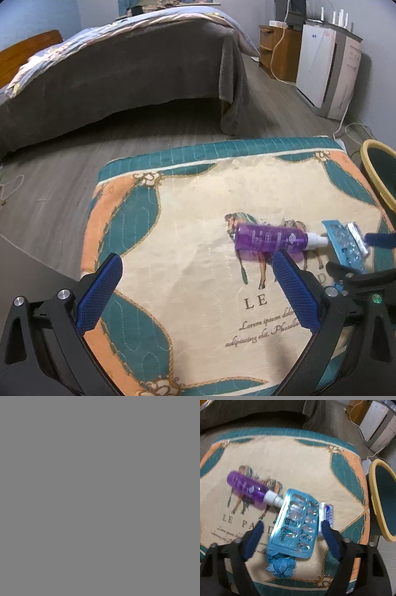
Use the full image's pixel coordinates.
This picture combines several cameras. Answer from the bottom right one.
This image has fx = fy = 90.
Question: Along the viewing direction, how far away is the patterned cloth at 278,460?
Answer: 18.4 centimeters.

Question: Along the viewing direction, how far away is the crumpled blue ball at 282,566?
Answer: 10.1 centimeters.

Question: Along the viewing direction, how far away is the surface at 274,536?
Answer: 10.7 centimeters.

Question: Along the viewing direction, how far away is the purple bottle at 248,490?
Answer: 13.2 centimeters.

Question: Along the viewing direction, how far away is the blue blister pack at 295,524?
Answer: 12.2 centimeters.

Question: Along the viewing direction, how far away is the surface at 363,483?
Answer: 18.1 centimeters.

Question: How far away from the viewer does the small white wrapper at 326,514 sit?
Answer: 14.6 centimeters.

